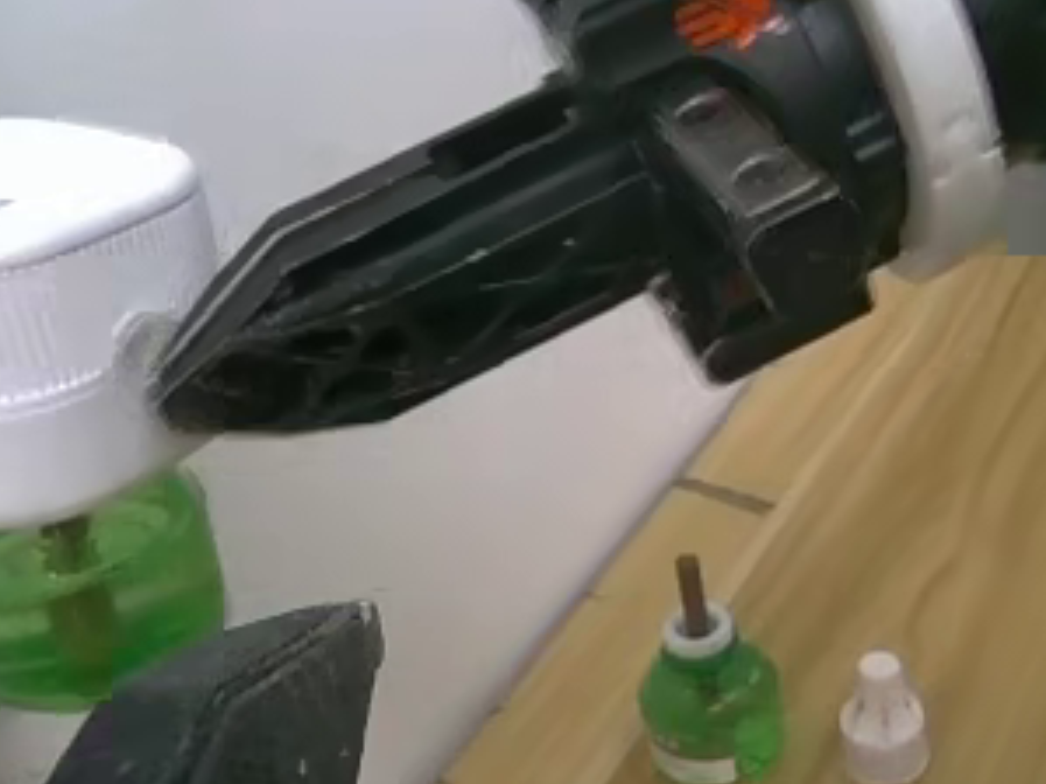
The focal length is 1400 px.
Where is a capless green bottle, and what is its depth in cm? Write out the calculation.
Position in the image: (694, 691)
Edges: (641, 684), (771, 658)
Apparent size = √((771 - 641)² + (684 - 658)²) = 133 px
Real size ≈ 4.1 cm
Distance from the camera = focal length · real size / apparent size = 1400 · 4.1 / 133 = 43.2 cm
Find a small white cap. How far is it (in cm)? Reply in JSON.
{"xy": [879, 722], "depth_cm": 42.2}
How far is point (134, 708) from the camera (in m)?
0.078
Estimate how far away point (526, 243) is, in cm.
18.3
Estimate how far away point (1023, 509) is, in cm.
52.0
